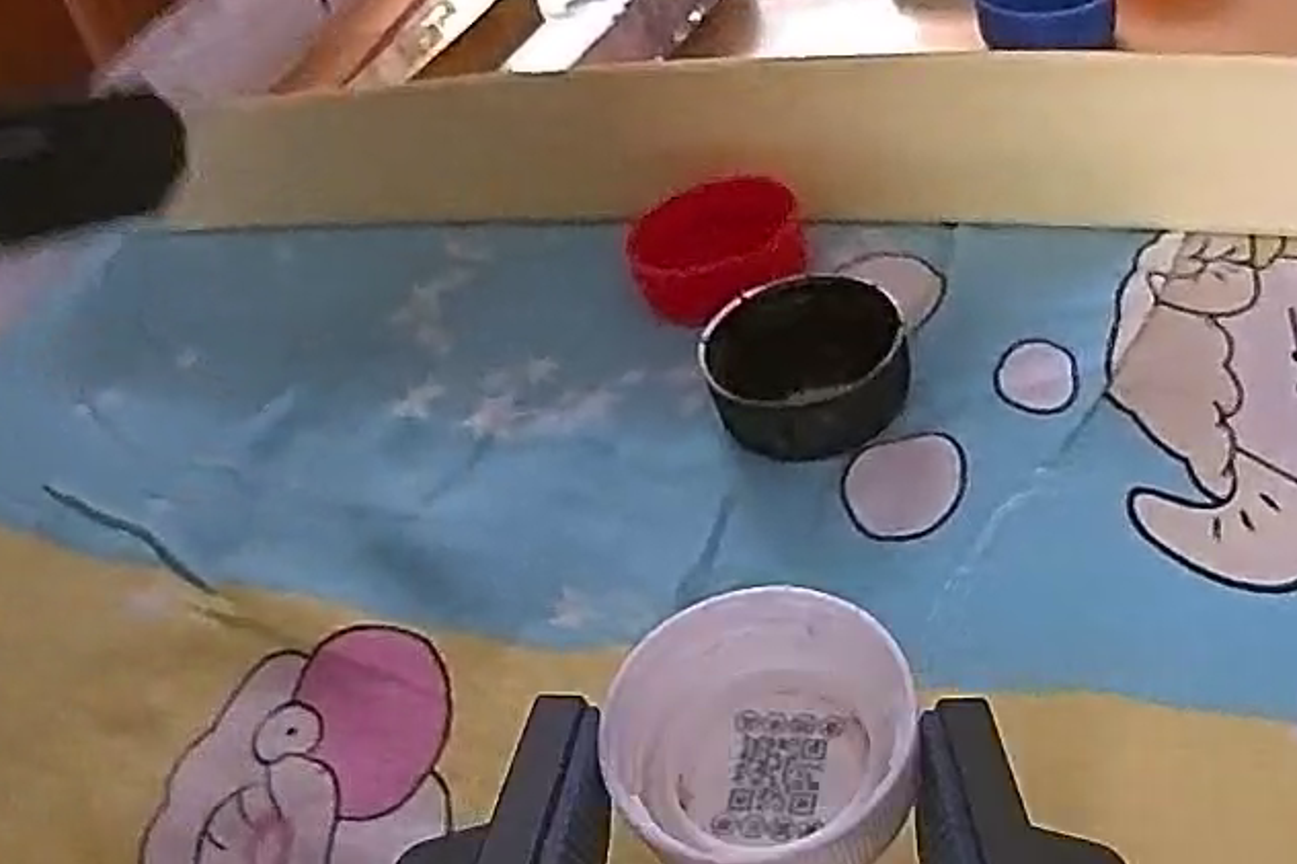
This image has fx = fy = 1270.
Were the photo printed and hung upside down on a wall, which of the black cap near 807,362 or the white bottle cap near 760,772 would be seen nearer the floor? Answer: The black cap
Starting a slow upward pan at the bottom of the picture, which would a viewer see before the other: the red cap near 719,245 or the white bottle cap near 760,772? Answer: The white bottle cap
